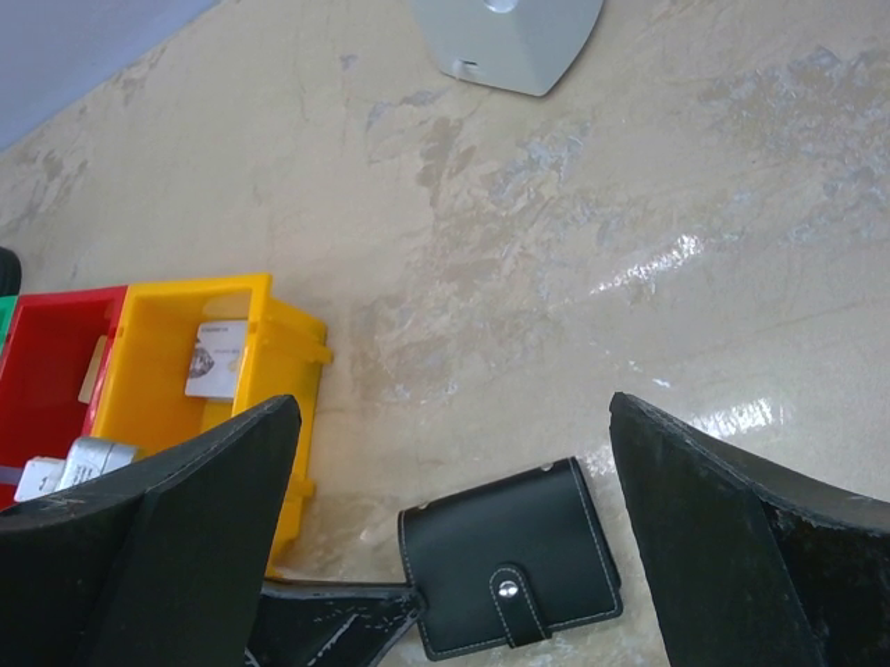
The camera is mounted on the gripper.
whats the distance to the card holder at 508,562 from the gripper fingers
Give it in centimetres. 16.0
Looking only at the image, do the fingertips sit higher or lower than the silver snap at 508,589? higher
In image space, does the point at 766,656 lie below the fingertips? yes
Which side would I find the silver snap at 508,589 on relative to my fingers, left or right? right
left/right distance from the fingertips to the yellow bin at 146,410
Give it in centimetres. left by 20.7
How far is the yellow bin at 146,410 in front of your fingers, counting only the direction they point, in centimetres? 11.6
